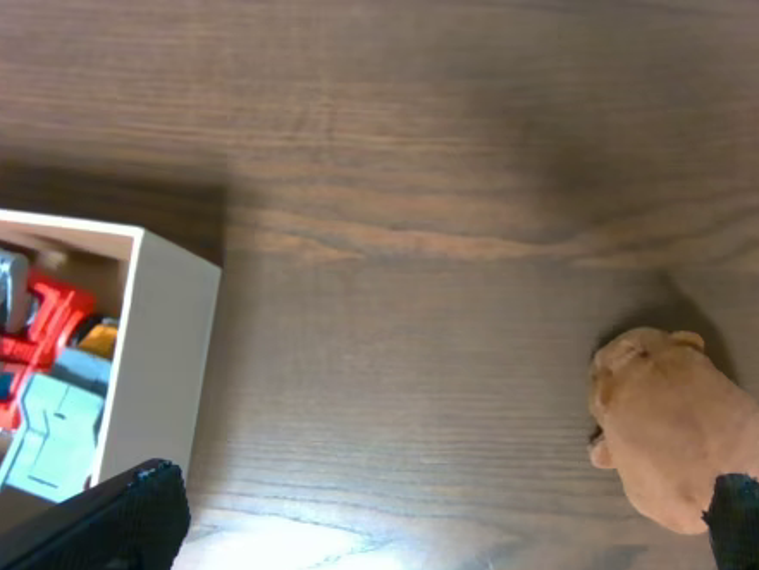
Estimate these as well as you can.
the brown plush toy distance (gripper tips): 229mm.
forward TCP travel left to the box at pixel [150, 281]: 196mm.
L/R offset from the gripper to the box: Left by 153mm.
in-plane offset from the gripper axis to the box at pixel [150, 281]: Left by 153mm / down by 37mm.
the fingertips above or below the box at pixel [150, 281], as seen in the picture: Below.
